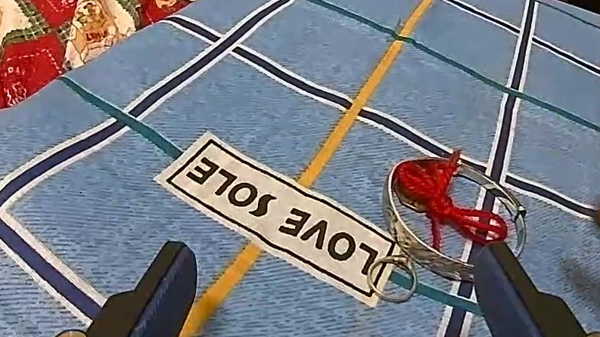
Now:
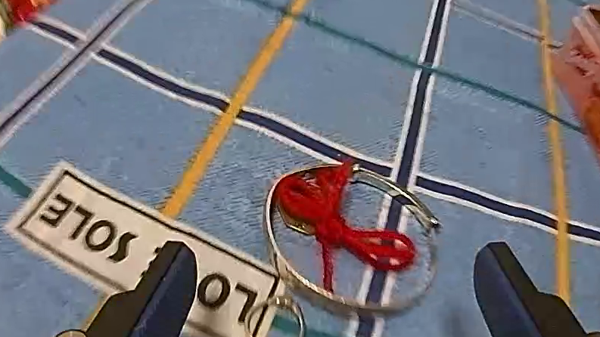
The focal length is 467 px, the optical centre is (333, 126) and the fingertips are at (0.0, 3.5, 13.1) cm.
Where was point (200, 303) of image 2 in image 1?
[330, 255]
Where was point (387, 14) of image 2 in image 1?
[480, 45]
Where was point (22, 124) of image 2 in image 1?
[168, 98]
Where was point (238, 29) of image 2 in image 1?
[355, 44]
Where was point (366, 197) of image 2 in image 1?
[466, 187]
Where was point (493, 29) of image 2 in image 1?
[568, 65]
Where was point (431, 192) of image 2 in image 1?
[518, 189]
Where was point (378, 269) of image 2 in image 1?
[476, 243]
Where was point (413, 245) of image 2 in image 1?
[505, 226]
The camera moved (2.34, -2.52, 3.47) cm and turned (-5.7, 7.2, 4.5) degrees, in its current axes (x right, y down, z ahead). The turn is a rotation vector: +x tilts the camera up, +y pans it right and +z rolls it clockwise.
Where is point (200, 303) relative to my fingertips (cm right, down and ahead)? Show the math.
Same point in image 1: (330, 255)
Lens distortion: too large to triangulate
Depth ≈ 13.9 cm
Right of the camera ≈ -4.3 cm
Down from the camera ≈ 5.7 cm
Offset = (right, down, depth) - fingertips = (-4.3, 5.7, 13.9) - (0.0, 3.5, 13.1) = (-4.3, 2.2, 0.8) cm
Between the fingers? no
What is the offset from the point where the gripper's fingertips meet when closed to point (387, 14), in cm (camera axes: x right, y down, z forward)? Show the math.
Same point in image 1: (480, 45)
Lens distortion: too large to triangulate
Depth ≈ 27.2 cm
Right of the camera ≈ 3.2 cm
Down from the camera ≈ -6.7 cm
Offset = (right, down, depth) - fingertips = (3.2, -6.7, 27.2) - (0.0, 3.5, 13.1) = (3.2, -10.2, 14.1) cm
Between the fingers? no
